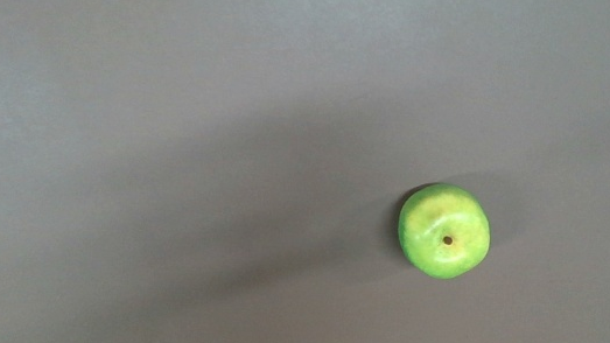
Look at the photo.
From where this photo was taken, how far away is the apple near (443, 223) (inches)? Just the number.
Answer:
14.8
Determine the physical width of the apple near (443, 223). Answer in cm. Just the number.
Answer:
7.4
